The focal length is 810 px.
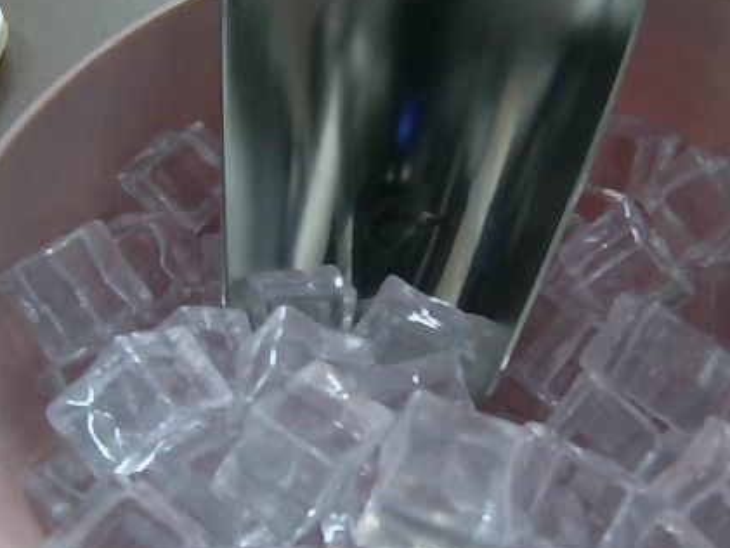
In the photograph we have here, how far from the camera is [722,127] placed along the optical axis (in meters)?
0.207

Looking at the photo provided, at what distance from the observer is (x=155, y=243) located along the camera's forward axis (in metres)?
0.238

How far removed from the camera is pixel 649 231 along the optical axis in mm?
209

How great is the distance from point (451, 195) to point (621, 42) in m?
0.055

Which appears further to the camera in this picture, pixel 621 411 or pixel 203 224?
pixel 203 224

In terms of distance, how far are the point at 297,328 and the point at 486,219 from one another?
5.2cm

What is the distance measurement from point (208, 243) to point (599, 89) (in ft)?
0.391

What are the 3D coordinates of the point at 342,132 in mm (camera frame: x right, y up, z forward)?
(-5, 33, 189)

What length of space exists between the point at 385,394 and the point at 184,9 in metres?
0.130

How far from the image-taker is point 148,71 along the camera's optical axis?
23.7 cm

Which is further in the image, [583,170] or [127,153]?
[127,153]

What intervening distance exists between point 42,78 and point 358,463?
0.281 meters

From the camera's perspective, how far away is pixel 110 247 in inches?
9.14

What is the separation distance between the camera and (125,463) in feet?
0.531

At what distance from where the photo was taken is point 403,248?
19.0 cm

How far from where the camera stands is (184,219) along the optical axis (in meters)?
0.242

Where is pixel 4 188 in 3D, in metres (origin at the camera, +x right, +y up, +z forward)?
(-0.094, 0.022, 0.219)

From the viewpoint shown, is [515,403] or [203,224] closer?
[515,403]

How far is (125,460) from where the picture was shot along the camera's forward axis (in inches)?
6.41

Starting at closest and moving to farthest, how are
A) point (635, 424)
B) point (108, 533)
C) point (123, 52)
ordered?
point (108, 533), point (635, 424), point (123, 52)

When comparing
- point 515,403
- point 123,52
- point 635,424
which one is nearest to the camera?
point 635,424

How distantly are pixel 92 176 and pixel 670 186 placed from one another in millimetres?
161

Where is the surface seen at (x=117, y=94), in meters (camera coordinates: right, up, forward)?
(-0.069, 0.050, 0.235)
